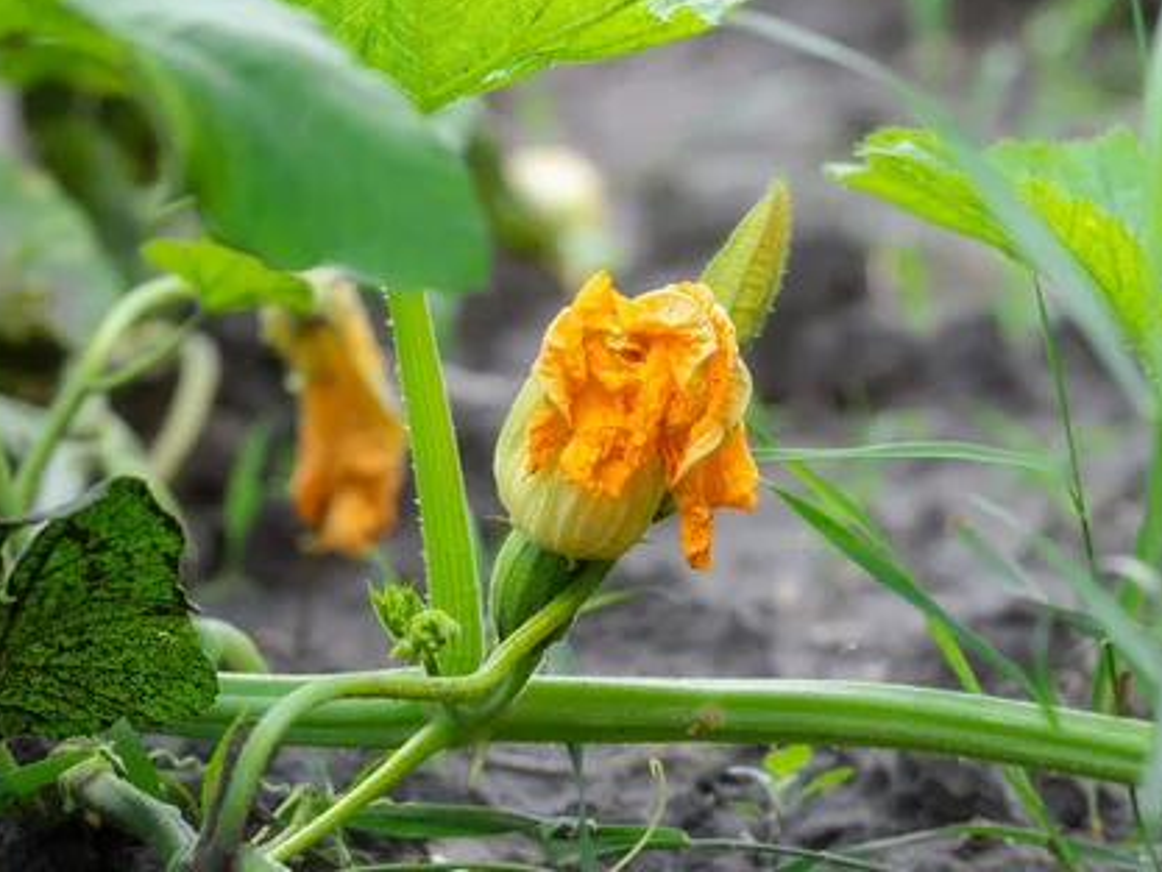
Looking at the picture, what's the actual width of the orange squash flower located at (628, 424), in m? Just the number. 0.060
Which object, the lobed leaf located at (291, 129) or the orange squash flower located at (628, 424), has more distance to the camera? orange squash flower
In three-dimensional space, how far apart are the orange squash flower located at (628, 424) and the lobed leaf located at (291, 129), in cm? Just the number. 16.0
